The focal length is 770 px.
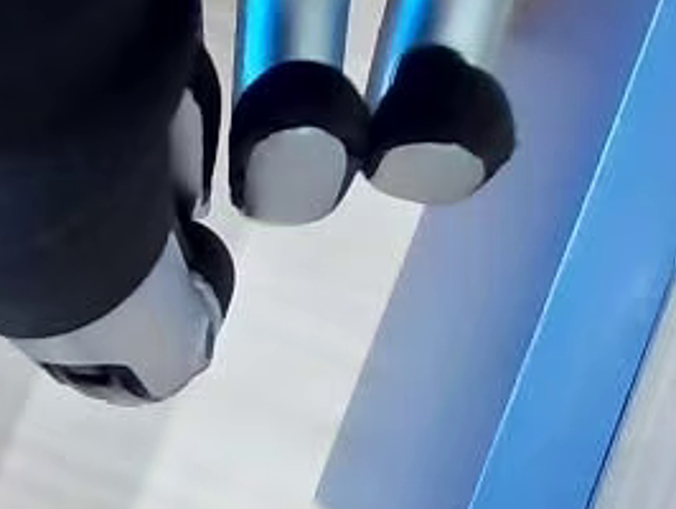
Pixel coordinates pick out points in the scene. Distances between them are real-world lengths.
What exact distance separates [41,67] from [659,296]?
0.263 metres

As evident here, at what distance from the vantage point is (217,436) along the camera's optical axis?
0.440 m

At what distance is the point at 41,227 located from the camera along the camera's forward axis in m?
0.068

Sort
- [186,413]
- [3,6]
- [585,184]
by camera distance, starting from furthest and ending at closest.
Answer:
[186,413]
[585,184]
[3,6]

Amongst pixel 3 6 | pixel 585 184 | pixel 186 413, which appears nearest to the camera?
pixel 3 6

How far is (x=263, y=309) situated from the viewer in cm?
45.5

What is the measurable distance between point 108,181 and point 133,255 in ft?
0.048

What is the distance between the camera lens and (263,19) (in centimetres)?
12.2

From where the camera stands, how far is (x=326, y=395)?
1.501 feet

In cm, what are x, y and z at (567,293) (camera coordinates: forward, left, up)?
(27.8, -7.4, -1.4)

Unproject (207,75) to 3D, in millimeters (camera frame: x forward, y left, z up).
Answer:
(105, 18, 25)

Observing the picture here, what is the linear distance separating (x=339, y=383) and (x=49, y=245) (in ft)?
1.303

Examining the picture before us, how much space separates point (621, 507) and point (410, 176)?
0.192 meters

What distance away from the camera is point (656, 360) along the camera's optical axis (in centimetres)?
28.2

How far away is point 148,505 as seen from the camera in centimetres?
42.4

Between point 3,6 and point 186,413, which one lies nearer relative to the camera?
point 3,6

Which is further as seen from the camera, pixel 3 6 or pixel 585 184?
pixel 585 184

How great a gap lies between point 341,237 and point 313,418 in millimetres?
109

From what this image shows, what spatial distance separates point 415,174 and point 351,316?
35.2 cm

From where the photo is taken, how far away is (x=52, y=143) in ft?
0.215

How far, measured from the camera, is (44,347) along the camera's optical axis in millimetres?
87

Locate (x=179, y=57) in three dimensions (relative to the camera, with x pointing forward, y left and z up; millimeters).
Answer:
(74, 16, 19)
